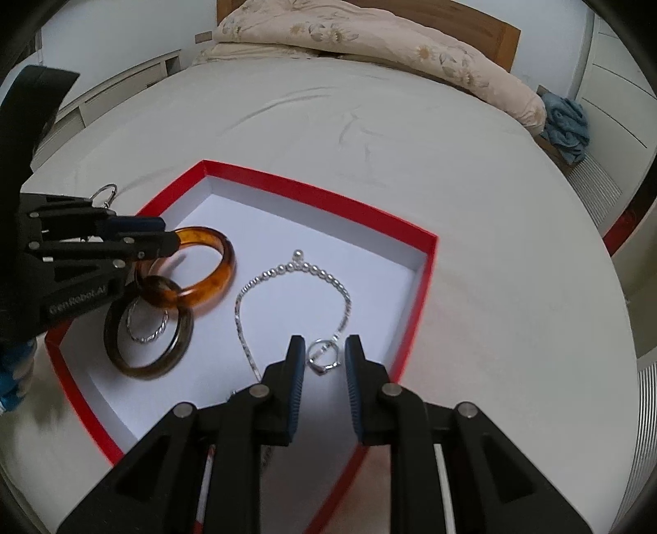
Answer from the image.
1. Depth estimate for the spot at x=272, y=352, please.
The camera is separated from the spot at x=272, y=352 by 14.0 cm.
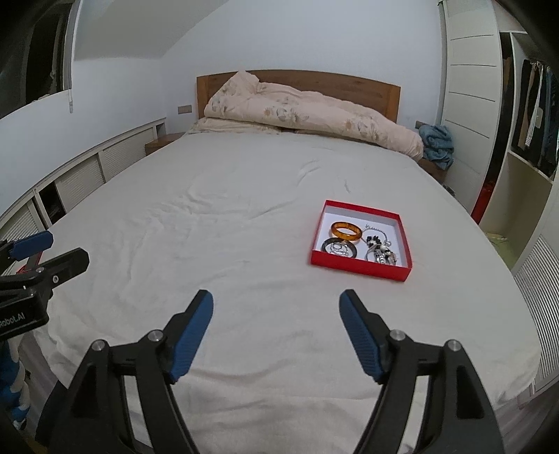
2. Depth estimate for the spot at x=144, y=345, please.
The camera is separated from the spot at x=144, y=345 by 6.6 cm.
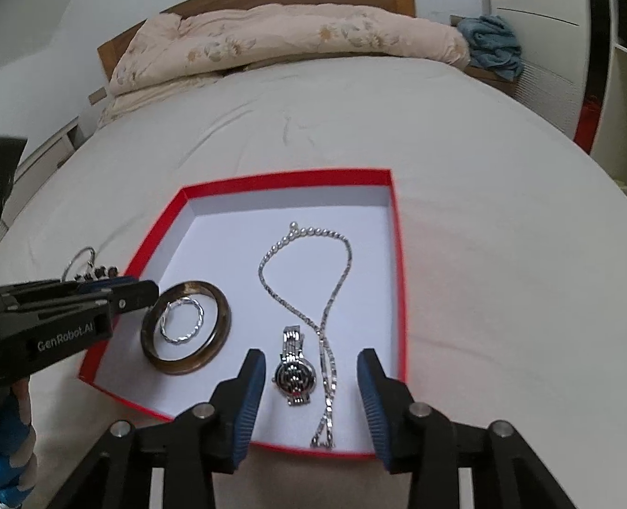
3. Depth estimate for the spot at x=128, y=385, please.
The camera is separated from the spot at x=128, y=385 by 16.2 cm.
